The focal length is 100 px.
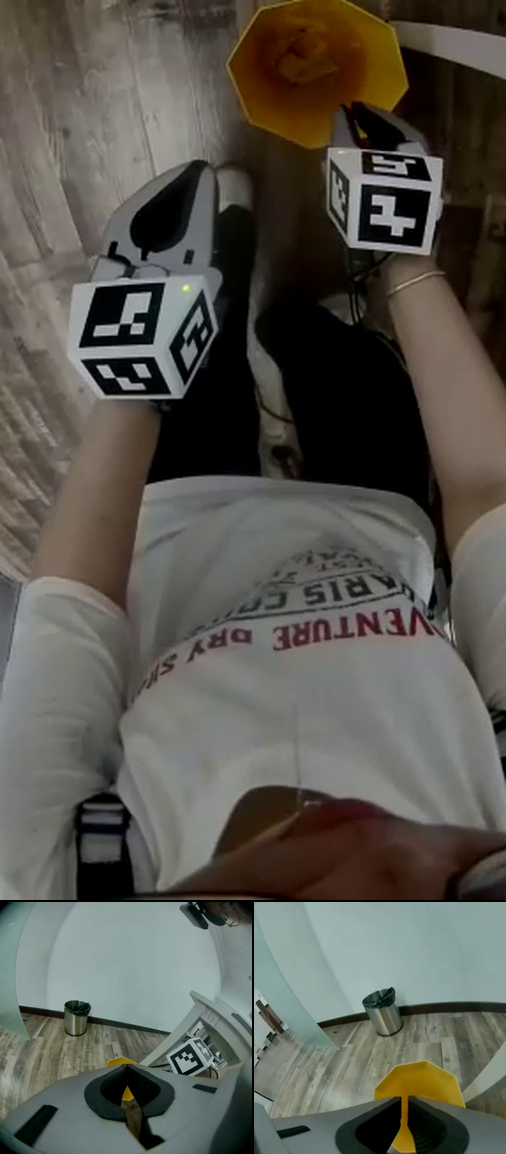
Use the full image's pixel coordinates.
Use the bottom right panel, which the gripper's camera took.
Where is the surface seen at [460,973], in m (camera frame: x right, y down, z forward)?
(0.532, -0.410, 0.564)

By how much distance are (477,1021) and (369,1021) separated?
0.97 m

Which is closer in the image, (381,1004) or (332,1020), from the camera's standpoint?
(381,1004)

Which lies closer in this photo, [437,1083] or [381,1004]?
[437,1083]

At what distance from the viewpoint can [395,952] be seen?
65.3 cm

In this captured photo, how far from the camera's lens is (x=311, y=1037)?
1.01 meters

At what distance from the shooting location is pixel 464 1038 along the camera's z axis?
0.54 metres

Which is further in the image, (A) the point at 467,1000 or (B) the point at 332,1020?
(B) the point at 332,1020

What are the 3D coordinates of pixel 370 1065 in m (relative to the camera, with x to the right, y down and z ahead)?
(-0.069, 0.245, 0.681)

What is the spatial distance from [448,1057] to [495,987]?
689 mm

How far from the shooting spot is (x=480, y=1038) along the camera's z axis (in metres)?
0.48

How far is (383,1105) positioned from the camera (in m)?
0.08

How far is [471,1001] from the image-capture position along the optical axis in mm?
637

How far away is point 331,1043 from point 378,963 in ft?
2.37

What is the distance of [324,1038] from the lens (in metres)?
0.88

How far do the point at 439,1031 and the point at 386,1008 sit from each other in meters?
0.41

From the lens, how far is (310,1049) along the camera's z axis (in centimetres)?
118.4
